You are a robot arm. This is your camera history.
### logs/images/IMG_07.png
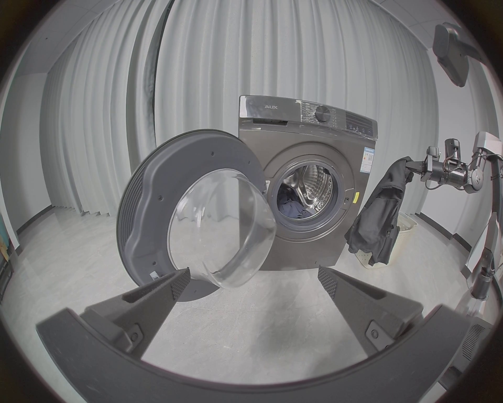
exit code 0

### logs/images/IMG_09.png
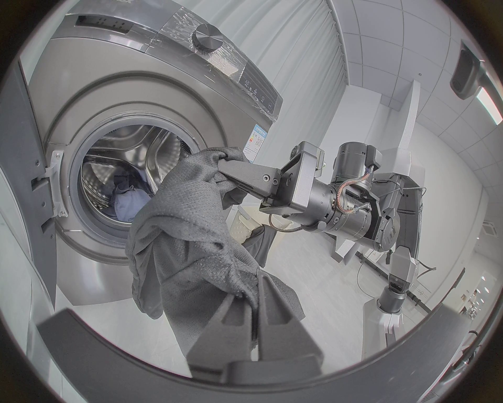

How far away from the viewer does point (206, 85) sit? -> 21.0 cm.
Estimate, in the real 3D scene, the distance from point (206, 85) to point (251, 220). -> 59.2 cm.
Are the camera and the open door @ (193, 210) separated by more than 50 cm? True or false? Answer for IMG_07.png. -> False.
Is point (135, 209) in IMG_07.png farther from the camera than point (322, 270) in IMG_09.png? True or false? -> False.
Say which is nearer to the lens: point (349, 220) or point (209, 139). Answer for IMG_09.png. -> Point (349, 220).
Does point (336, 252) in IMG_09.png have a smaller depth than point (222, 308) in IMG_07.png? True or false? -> False.
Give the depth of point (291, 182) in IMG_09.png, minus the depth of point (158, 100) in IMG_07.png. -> -62.7 cm.
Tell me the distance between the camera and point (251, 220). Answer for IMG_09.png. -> 69.5 cm.
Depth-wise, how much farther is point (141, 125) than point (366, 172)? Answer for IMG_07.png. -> 28.4 cm.
